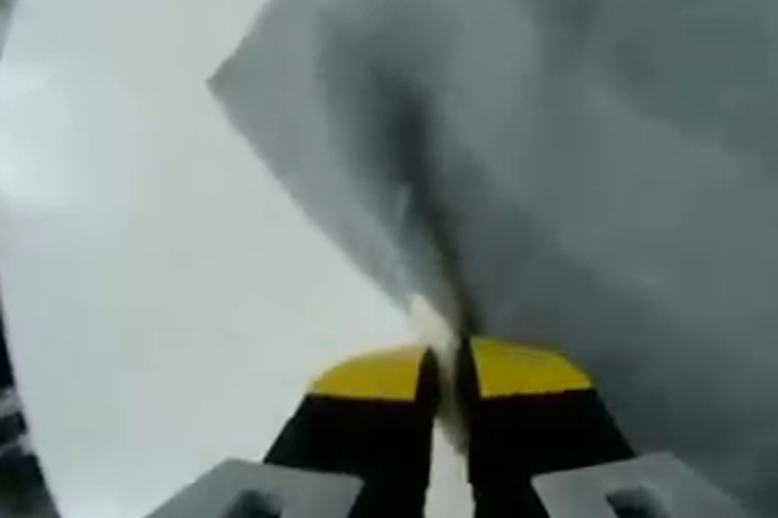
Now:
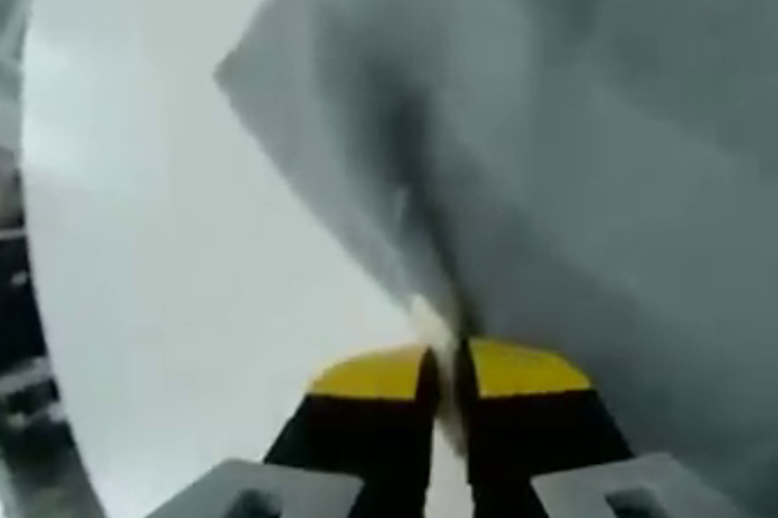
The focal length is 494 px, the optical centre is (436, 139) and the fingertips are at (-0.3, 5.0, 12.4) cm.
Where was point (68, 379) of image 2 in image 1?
[34, 411]
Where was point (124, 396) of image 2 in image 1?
[94, 423]
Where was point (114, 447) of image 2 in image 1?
[82, 476]
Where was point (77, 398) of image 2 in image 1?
[47, 429]
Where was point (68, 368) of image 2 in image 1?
[38, 399]
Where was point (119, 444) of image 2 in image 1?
[86, 474]
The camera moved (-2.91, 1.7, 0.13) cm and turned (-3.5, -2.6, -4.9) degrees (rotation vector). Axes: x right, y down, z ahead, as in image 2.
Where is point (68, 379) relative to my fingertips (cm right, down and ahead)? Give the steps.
Match in image 1: (34, 411)
Lens distortion: too large to triangulate
Depth ≈ 19.5 cm
Right of the camera ≈ -20.8 cm
Down from the camera ≈ 13.6 cm
Offset = (right, down, depth) − fingertips = (-20.8, 13.6, 19.5) − (-0.3, 5.0, 12.4) = (-20.5, 8.6, 7.1) cm
Would closing now pinch that exact spot? no
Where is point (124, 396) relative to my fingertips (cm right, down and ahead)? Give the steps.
Match in image 1: (94, 423)
Lens distortion: too large to triangulate
Depth ≈ 17.1 cm
Right of the camera ≈ -14.4 cm
Down from the camera ≈ 11.9 cm
Offset = (right, down, depth) − fingertips = (-14.4, 11.9, 17.1) − (-0.3, 5.0, 12.4) = (-14.1, 6.9, 4.7) cm
Would closing now pinch that exact spot? no
